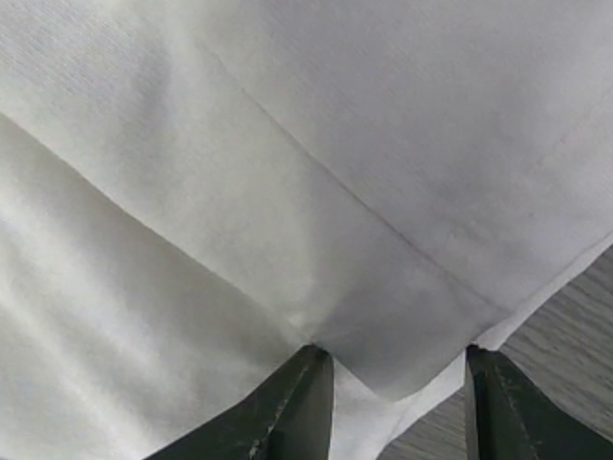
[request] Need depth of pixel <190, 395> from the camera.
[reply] 146 millimetres
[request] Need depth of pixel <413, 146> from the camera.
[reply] 123 millimetres
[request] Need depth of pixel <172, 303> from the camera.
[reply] 138 millimetres
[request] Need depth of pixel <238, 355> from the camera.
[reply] 146 millimetres
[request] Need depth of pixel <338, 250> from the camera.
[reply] 132 millimetres
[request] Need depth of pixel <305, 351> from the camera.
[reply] 137 millimetres
